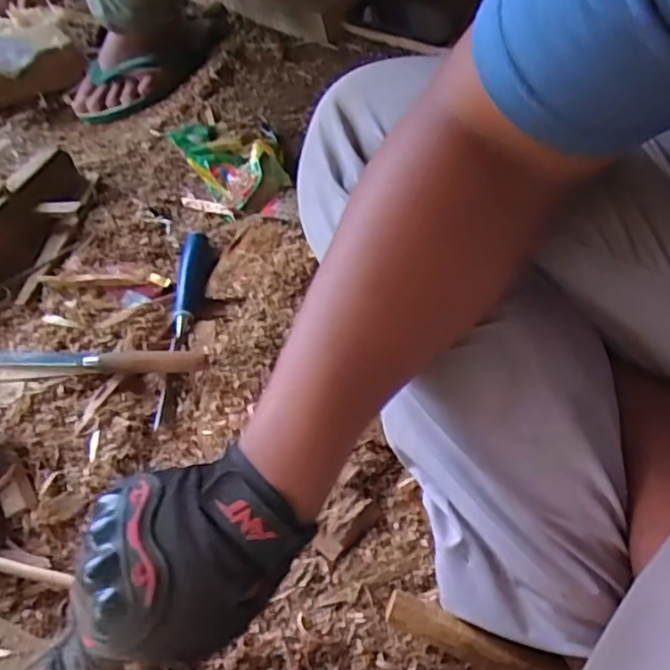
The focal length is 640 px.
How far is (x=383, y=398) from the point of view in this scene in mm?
354

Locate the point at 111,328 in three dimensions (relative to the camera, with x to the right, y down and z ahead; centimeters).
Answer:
(-21.2, -0.6, 60.4)

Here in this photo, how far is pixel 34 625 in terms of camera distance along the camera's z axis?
449 millimetres

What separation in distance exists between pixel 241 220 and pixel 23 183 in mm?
245

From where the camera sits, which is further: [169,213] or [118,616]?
[169,213]

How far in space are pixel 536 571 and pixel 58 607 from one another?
0.33 meters

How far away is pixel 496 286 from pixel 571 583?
0.18 m

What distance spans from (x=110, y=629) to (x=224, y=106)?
719mm

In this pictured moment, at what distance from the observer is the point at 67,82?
0.96 metres

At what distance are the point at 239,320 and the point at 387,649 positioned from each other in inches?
12.61

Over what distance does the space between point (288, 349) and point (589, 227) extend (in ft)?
0.63

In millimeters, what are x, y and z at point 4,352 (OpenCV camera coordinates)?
(-306, 16, 591)

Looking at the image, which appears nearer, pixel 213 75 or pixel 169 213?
pixel 169 213

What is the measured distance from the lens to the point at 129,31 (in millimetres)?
839

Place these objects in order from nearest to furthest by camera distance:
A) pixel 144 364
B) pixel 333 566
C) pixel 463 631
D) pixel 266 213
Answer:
pixel 463 631, pixel 333 566, pixel 144 364, pixel 266 213

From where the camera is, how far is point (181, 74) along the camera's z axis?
36.59 inches

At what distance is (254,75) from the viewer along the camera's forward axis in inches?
35.79

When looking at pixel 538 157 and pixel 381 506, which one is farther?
pixel 381 506

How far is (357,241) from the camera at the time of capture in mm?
339

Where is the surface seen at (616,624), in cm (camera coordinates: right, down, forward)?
(15.5, 15.9, 35.1)

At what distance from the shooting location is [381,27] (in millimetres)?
936

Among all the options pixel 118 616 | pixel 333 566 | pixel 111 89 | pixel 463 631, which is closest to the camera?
pixel 118 616

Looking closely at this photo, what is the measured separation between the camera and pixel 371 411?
1.150ft
